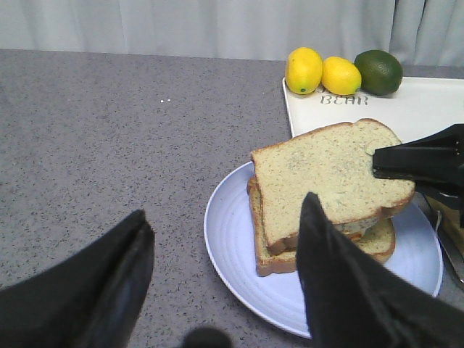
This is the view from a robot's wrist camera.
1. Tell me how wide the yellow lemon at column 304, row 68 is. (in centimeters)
6.0 cm
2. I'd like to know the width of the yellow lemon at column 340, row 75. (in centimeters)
6.1 cm
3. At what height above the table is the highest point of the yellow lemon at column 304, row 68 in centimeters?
6.6 cm
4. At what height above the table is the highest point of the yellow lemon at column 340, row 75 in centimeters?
5.6 cm
